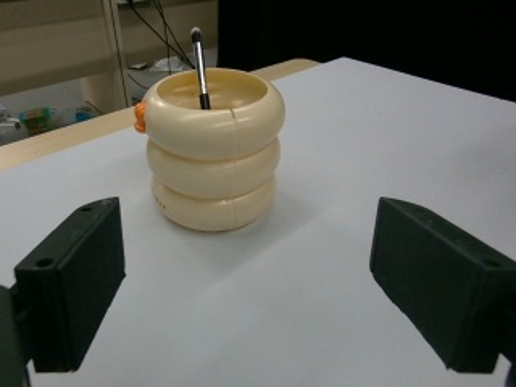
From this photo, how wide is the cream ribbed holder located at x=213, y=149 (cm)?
~9.5 cm
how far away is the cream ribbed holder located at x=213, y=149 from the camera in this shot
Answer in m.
~0.219 m
